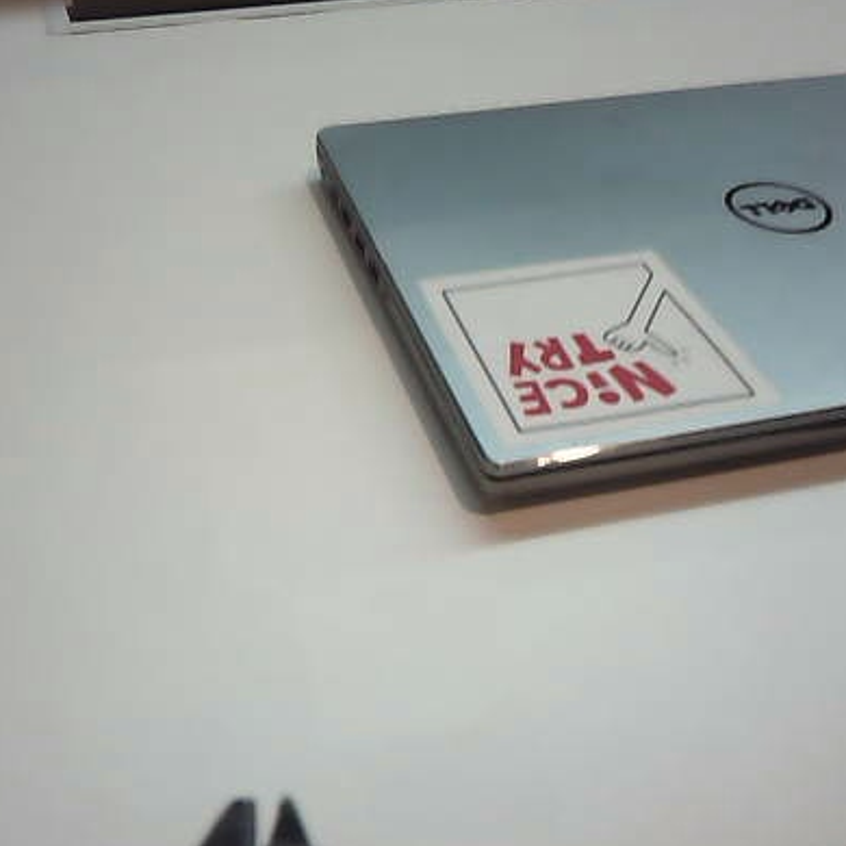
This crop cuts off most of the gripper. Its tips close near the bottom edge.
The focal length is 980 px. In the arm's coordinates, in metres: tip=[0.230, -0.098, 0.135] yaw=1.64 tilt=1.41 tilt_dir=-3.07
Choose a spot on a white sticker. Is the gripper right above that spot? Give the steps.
White sticker: pixel (599, 343)
Going straight down, the gripper lands: below the image
Offset right in the image ≈ 0.085 m
Offset up in the image ≈ 0.222 m
Image right, in the arm's axes = (cos(yaw), sin(yaw)) = (cos(1.64), sin(1.64)) = (-0.069, 0.998)
Image up, in the arm's axes = (-sin(yaw), cos(yaw)) = (-0.998, -0.069)
Move = offset right × image right + offset up × image up = 0.085 × (-0.069, 0.998) + 0.222 × (-0.998, -0.069) = (-0.227, 0.070) m
Target = tip + move = (0.230, -0.098) + (-0.227, 0.070) = (0.003, -0.028) m
Length of the move = √((-0.227)² + 0.070²) = 0.238 m
Lined up (within 0.02 m)? 0.238 ≥ 0.02, so no
